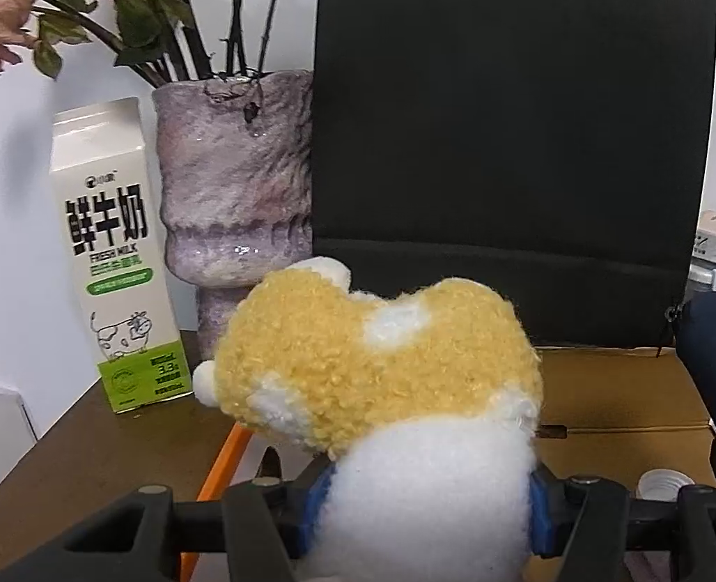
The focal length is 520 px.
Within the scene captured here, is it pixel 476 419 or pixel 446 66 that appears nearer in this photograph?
pixel 476 419

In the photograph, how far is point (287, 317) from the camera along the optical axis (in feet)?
0.482

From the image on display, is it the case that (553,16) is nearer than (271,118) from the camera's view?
Yes

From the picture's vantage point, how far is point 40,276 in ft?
1.917

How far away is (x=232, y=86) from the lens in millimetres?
310

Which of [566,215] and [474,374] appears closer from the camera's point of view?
[474,374]

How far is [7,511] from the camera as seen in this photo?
27.9cm

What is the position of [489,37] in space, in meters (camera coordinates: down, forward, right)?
(-0.155, 0.281, 0.074)

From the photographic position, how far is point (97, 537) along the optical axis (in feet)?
0.254

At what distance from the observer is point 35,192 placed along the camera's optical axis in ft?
1.768

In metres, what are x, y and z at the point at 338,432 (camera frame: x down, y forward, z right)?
(0.035, 0.128, -0.005)

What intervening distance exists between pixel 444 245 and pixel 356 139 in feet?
0.291

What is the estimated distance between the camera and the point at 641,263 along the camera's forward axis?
0.299m

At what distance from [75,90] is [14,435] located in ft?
1.952

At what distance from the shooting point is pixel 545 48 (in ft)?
0.896

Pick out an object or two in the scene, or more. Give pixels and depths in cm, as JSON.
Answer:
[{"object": "plush toy", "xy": [388, 394], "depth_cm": 12.6}, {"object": "cardboard box", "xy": [617, 394], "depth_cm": 32.1}]

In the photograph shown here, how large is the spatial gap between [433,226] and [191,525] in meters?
0.267

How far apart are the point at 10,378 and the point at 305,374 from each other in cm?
78.7
